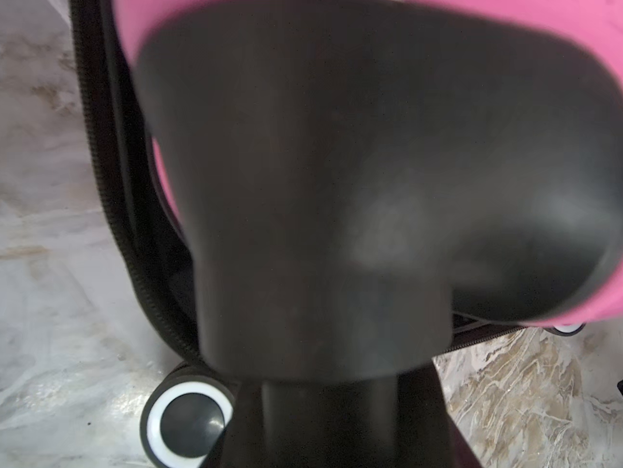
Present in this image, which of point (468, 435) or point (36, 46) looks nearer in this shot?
point (36, 46)

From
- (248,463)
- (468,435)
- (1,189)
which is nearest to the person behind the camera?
(248,463)

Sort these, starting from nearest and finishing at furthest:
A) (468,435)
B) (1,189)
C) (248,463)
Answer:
(248,463), (1,189), (468,435)

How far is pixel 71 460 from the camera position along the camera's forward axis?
0.685 feet

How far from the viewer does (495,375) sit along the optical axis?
1.053ft

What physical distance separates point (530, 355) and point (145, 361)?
0.373 meters

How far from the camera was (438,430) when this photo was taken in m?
0.062

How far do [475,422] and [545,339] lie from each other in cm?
12.6

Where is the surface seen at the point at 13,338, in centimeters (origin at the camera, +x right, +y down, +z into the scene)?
(-16.6, 5.5, 20.0)

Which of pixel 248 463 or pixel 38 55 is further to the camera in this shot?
pixel 38 55

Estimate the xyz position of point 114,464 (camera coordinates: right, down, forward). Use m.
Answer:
(-0.122, 0.135, 0.216)

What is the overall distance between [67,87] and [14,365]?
152mm

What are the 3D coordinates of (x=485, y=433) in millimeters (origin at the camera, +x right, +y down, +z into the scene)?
(181, 192, 318)

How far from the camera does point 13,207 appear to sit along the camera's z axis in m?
0.199

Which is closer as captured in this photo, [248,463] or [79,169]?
[248,463]

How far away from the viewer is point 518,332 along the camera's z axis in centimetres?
33.2

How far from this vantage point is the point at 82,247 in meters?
0.209

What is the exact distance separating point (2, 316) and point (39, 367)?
0.033 m

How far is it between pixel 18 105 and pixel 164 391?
0.576 ft

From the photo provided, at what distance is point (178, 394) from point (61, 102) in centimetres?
17.7

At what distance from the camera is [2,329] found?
7.81 inches

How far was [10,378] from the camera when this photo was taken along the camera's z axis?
200mm

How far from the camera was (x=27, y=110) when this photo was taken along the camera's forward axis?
7.89 inches
